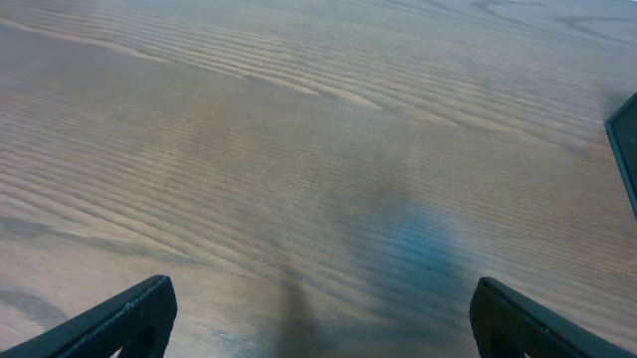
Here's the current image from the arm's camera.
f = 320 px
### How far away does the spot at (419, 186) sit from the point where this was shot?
250 millimeters from the camera.

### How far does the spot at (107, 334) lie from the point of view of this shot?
Approximately 68 millimeters.

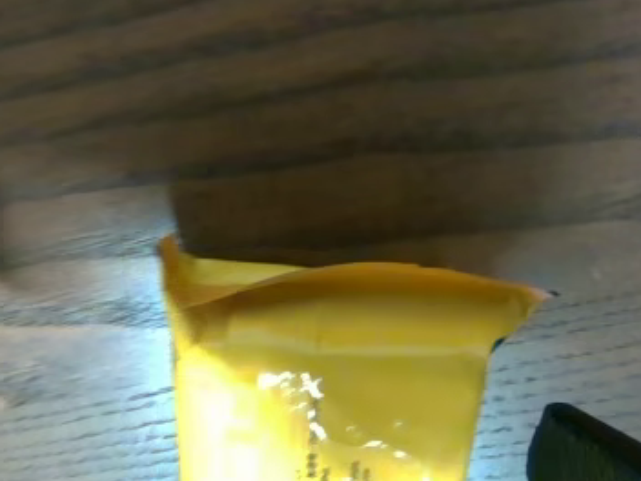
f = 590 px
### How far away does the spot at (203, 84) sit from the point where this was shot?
102 millimeters from the camera.

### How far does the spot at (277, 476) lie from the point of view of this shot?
Approximately 100 millimeters.

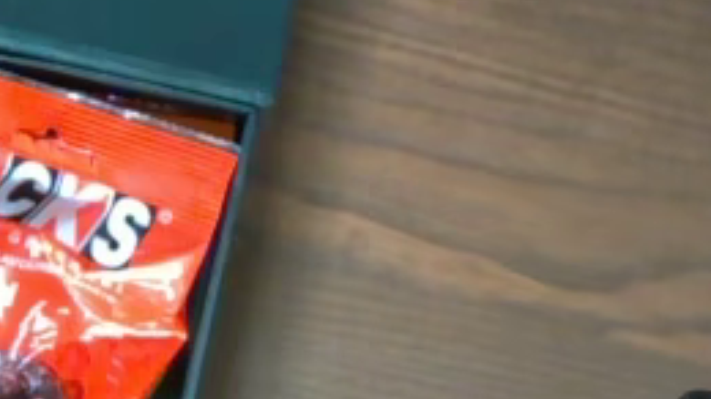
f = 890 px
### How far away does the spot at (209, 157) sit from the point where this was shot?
244 millimeters from the camera.

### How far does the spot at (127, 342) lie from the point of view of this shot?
Approximately 246 millimeters.

